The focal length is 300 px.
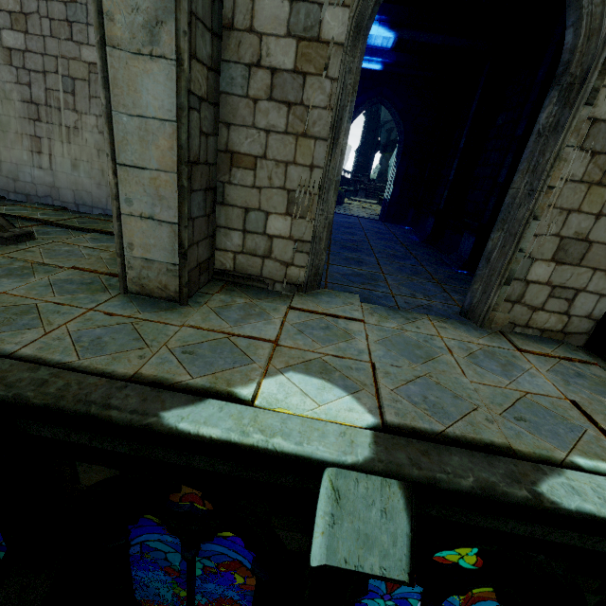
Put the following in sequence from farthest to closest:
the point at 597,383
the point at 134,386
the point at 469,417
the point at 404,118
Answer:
the point at 404,118
the point at 597,383
the point at 469,417
the point at 134,386

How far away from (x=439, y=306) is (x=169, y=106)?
4749mm

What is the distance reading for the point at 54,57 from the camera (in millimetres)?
6449

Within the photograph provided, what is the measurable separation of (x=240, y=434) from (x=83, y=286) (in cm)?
317

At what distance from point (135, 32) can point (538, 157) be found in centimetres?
475

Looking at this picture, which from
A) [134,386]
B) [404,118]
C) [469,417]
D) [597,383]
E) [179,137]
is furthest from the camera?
[404,118]

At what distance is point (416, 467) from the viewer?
2199mm

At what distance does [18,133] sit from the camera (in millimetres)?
6961

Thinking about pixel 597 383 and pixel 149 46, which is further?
pixel 597 383

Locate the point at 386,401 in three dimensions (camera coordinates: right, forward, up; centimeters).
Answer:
(75, 272, -89)

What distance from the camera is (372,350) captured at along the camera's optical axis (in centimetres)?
358

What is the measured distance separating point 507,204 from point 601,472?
3.30 m

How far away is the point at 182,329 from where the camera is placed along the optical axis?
332 cm

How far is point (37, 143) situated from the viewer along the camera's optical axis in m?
6.98

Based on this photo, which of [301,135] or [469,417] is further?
[301,135]

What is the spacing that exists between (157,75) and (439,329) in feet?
14.8

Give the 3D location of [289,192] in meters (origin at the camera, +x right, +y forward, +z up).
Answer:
(-0.19, 4.23, 1.54)

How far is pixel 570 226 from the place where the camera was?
13.2 feet

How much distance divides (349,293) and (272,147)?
8.25 feet

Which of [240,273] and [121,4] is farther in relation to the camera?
[240,273]

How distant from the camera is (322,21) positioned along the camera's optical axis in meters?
3.46

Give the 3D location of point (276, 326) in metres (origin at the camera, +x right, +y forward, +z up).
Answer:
(-0.32, 3.68, -0.28)

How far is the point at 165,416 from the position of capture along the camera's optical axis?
2271 millimetres
